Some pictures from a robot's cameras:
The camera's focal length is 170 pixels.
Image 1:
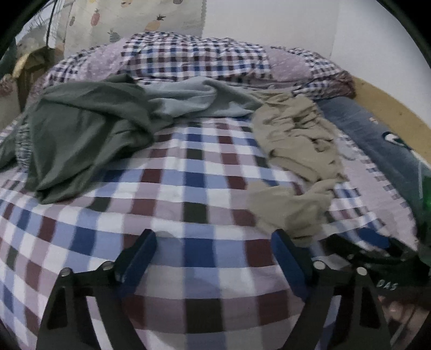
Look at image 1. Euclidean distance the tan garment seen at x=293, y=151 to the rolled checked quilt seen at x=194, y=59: 566 mm
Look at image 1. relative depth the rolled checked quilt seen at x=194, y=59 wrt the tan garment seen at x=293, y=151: 258 mm
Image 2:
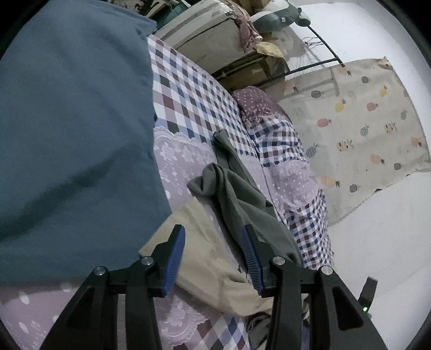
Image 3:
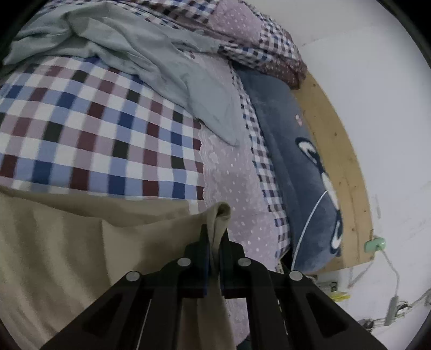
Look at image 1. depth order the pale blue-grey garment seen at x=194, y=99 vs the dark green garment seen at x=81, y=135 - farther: the pale blue-grey garment
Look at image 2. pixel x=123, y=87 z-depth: 119 mm
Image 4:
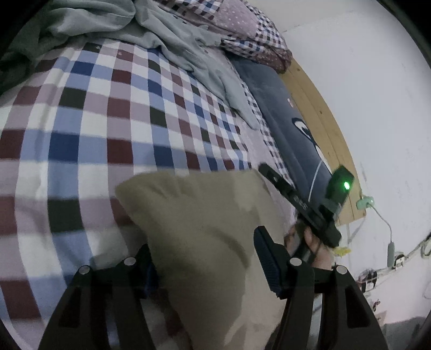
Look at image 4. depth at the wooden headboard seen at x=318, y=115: 801 mm
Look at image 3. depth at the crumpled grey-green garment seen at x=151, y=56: 222 mm
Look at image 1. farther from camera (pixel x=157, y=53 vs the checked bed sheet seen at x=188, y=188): pixel x=157, y=53
